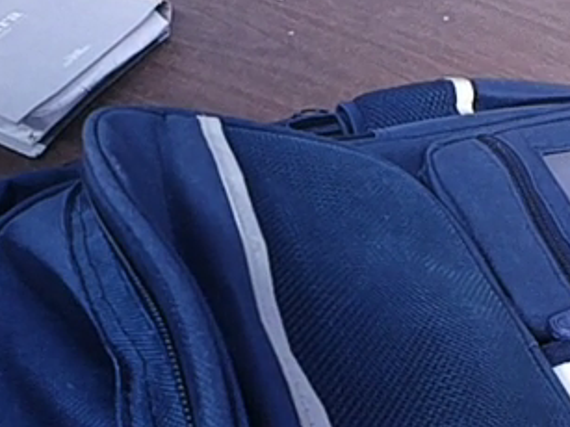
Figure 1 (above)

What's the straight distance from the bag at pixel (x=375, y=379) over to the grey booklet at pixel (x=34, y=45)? 15.7 inches
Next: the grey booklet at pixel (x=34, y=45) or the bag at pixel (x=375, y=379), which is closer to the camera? The bag
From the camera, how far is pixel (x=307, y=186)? 9.0 inches
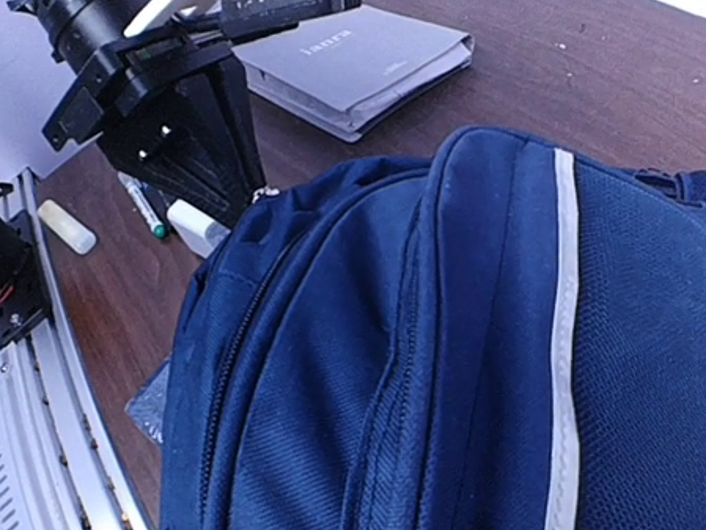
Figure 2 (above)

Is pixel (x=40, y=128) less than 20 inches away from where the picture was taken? No
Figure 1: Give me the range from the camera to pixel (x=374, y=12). 19.1 inches
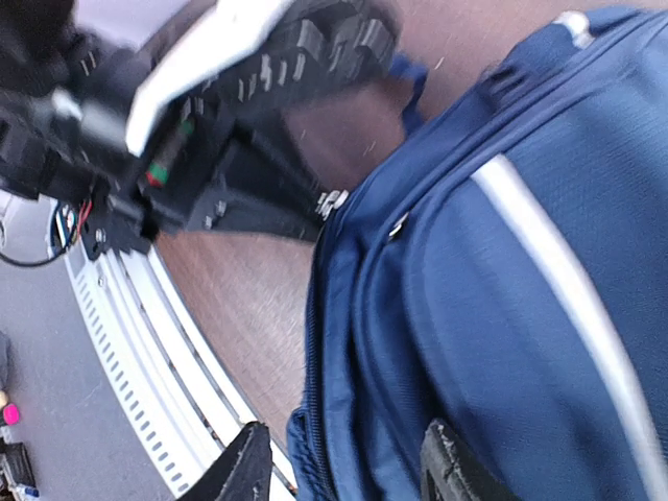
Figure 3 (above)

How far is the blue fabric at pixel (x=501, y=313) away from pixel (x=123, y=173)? 5.7 inches
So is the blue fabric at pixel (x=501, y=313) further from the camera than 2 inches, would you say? Yes
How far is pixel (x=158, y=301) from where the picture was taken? 11.3 inches
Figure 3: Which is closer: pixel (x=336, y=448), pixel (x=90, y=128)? Pixel (x=90, y=128)
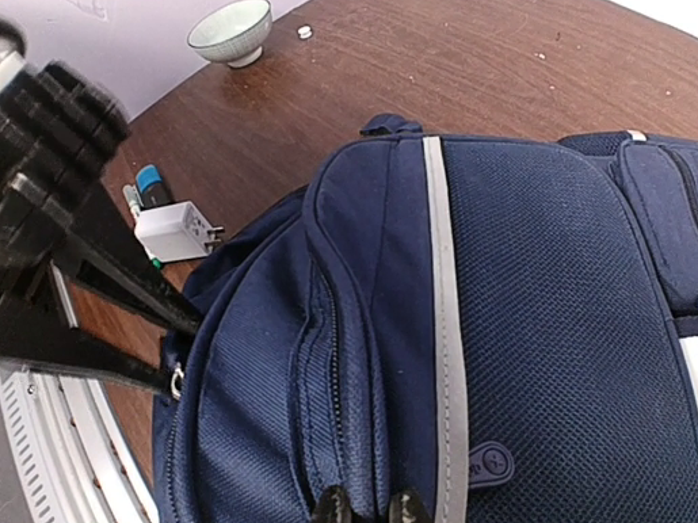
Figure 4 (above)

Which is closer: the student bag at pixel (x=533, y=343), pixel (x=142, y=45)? The student bag at pixel (x=533, y=343)
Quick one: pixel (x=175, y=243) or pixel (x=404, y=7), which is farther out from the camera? Pixel (x=404, y=7)
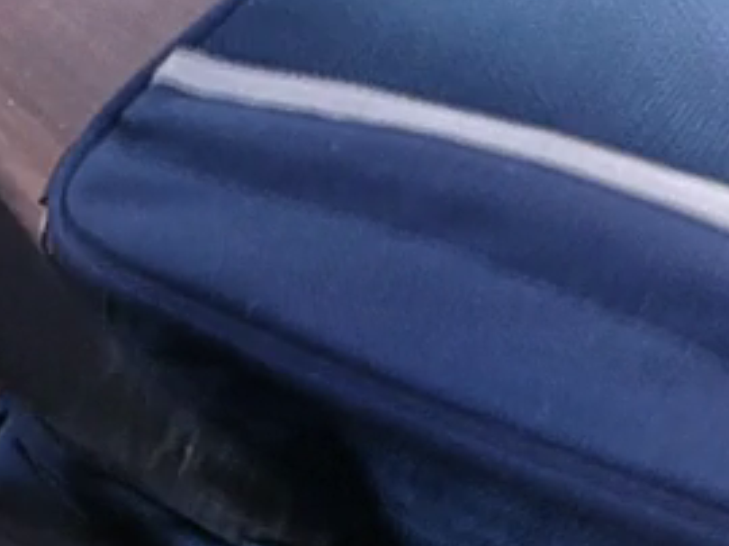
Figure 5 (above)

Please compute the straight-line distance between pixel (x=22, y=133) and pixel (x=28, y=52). 2.6 inches
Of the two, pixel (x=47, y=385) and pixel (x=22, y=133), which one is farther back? Pixel (x=22, y=133)
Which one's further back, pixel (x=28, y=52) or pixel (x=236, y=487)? Pixel (x=28, y=52)
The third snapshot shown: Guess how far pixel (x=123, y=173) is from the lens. 4.5 inches
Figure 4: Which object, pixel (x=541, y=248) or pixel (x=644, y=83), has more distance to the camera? Pixel (x=644, y=83)
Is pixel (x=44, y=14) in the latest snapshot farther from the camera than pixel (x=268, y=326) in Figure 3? Yes
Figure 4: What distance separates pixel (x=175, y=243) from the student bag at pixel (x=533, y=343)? 12.0 inches
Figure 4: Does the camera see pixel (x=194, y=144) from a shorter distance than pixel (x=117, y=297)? No
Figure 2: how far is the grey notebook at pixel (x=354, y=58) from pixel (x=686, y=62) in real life 12.9 inches
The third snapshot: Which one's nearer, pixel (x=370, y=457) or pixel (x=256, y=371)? Pixel (x=370, y=457)
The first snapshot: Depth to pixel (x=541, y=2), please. 19.1 inches
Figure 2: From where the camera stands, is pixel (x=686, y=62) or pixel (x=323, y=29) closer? Pixel (x=686, y=62)
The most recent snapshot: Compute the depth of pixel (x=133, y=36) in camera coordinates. 16.6 inches
